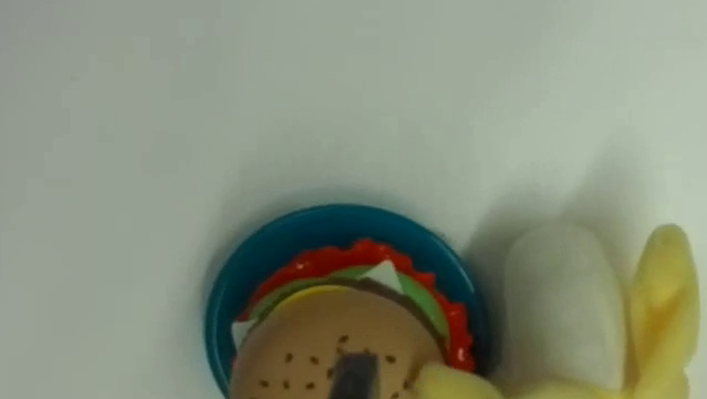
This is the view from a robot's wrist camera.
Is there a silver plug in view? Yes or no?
No.

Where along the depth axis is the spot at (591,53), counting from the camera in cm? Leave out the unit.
26.5

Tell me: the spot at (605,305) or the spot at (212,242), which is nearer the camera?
spot at (605,305)

